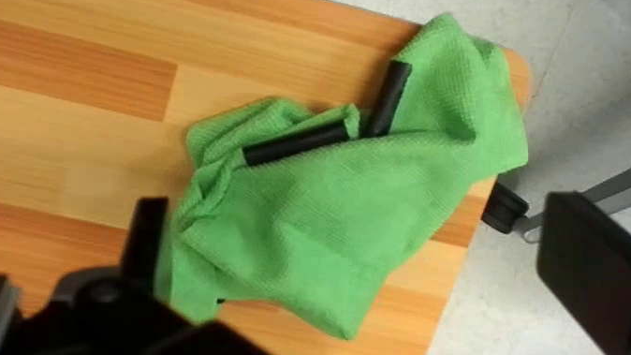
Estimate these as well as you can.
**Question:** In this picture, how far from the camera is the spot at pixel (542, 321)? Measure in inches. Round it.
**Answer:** Around 47 in.

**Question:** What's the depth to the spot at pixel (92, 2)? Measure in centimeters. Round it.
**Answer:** Close to 32 cm.

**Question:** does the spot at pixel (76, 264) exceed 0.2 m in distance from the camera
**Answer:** yep

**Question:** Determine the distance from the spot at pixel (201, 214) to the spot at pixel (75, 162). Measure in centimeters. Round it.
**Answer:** Straight line: 7 cm.

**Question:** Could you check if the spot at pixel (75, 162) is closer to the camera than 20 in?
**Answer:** yep

